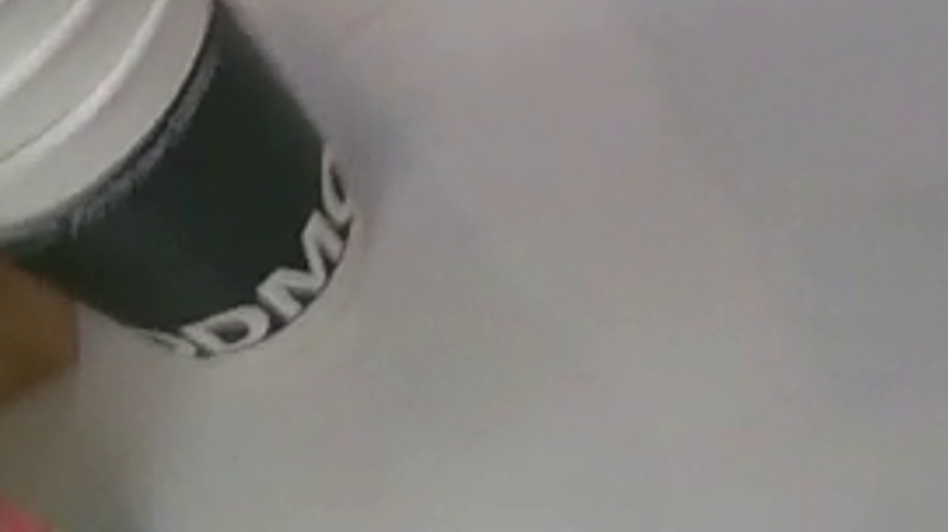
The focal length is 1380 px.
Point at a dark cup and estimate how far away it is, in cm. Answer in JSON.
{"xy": [197, 232], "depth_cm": 29.6}
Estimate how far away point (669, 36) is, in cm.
35.7
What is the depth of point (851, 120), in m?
0.322
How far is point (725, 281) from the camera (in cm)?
31.1
